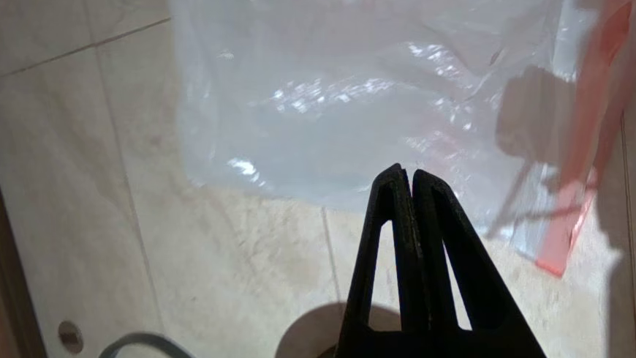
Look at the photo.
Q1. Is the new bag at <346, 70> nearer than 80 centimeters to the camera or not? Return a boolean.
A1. True

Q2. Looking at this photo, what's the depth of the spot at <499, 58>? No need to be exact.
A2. Roughly 37 centimeters.

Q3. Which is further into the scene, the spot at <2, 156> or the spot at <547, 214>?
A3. The spot at <2, 156>.

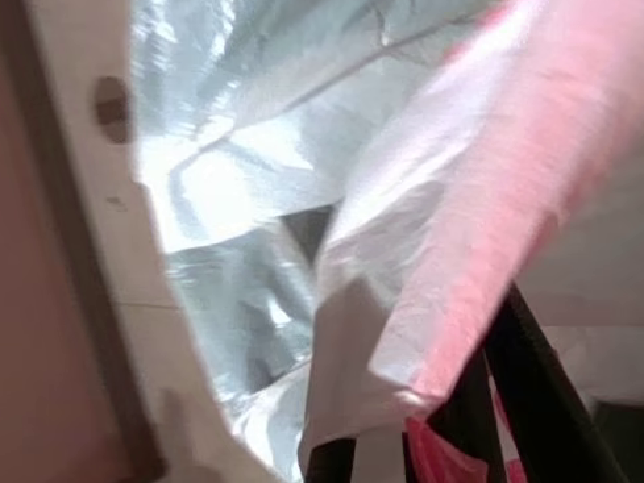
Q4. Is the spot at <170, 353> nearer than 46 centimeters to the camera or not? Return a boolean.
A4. False

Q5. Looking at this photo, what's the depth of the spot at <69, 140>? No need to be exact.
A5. Roughly 80 centimeters.

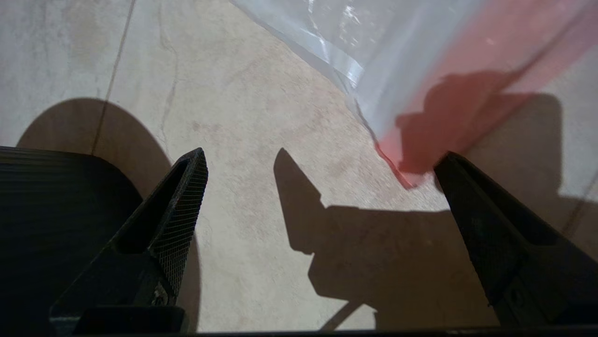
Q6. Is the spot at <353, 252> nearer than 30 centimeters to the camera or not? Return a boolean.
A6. True

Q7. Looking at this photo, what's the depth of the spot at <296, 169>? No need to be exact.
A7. Roughly 18 centimeters.

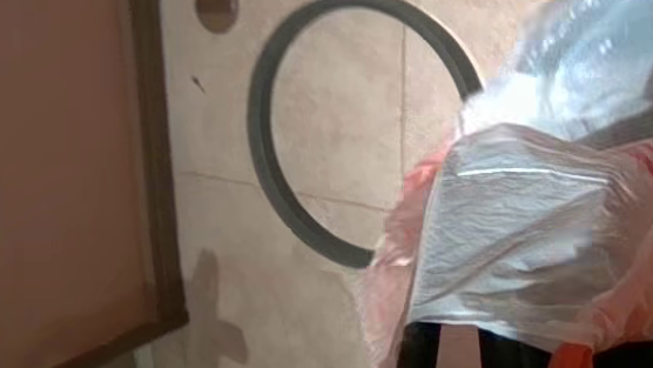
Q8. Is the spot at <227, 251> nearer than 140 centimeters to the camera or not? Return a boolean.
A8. True

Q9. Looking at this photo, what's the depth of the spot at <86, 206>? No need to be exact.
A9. Roughly 83 centimeters.

